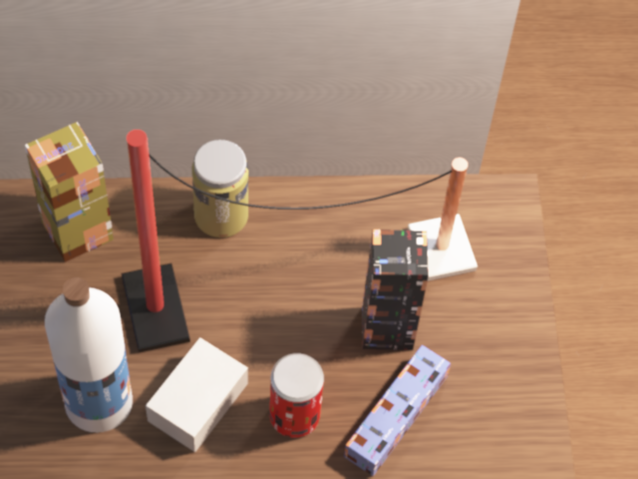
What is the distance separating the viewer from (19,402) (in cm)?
203.9

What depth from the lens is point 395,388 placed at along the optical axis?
2026 mm

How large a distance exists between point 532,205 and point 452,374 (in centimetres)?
29.7

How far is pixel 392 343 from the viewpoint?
6.831ft

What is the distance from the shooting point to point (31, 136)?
8.858 ft

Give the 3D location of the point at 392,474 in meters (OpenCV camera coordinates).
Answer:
(0.094, 0.303, 2.010)

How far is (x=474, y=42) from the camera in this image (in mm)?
2515

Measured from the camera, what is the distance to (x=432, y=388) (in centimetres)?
202.9

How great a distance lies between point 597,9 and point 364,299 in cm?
145.5

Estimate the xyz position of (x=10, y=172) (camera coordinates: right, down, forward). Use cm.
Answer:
(-55.3, -12.1, 279.6)

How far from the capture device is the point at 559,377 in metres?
2.088

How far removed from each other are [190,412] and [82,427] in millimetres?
149

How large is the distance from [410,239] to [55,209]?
46.5cm

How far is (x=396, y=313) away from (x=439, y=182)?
0.980ft

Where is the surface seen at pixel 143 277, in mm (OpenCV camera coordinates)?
(-239, 52, 2122)

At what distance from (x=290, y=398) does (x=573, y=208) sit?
50.37 inches

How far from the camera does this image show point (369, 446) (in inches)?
78.12

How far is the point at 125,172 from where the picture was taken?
9.220 feet
